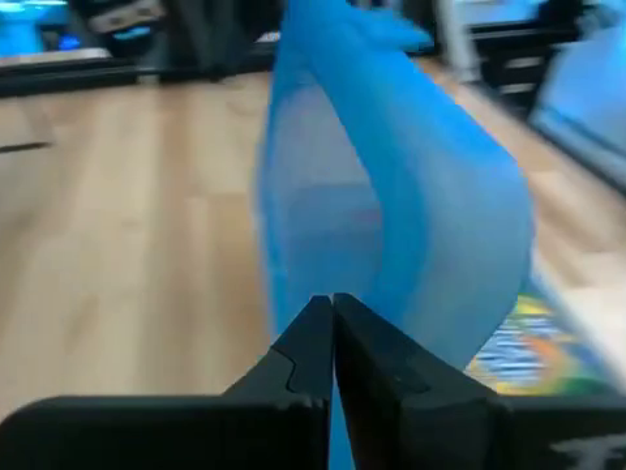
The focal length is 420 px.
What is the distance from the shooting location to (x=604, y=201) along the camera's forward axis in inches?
14.82

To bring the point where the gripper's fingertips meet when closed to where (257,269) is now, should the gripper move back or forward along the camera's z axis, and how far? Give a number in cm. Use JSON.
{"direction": "forward", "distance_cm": 19.9}

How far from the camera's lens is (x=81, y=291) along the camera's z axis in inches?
11.33

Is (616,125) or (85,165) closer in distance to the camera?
(85,165)

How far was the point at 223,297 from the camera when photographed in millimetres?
288

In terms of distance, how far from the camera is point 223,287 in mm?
295

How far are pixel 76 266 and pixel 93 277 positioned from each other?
0.02m

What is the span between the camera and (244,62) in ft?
1.97

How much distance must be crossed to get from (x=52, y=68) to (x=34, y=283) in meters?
0.42

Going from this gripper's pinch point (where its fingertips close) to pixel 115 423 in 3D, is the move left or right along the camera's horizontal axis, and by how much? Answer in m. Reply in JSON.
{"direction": "left", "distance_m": 0.021}

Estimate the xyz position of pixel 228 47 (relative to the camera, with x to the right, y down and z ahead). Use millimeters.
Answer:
(-48, -106, 237)

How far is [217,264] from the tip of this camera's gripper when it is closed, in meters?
0.22

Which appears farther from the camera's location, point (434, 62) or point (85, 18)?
point (434, 62)

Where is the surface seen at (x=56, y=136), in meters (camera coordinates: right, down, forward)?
(-0.288, -0.111, 0.459)

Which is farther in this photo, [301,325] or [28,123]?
[28,123]

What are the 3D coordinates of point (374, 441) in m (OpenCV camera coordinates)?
(0.010, 0.035, 0.072)

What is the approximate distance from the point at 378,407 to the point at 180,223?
1.002 feet

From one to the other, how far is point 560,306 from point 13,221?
0.43 meters

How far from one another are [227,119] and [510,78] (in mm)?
502

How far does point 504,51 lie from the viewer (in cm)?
69.1

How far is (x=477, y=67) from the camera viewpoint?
69.6 centimetres

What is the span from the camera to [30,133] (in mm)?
461

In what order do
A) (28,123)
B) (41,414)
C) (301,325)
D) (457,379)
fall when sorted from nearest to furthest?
(41,414) < (457,379) < (301,325) < (28,123)

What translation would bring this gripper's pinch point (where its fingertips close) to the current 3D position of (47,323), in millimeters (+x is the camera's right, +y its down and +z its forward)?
(-179, 38, 157)

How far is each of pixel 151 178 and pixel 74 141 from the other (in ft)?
0.42

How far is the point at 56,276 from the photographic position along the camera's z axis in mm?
298

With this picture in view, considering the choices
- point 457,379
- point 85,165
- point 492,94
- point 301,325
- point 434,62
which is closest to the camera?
point 457,379
